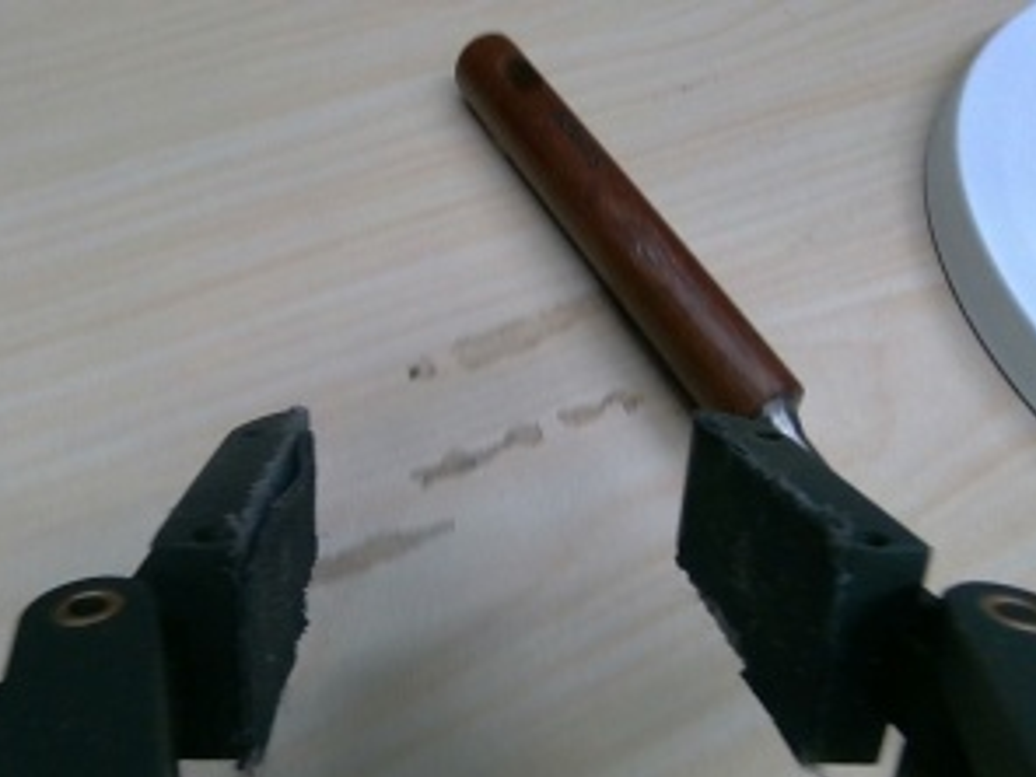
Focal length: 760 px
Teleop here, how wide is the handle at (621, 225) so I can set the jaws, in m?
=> Probably around 0.018 meters.
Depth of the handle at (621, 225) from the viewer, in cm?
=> Somewhere near 16.8 centimeters.
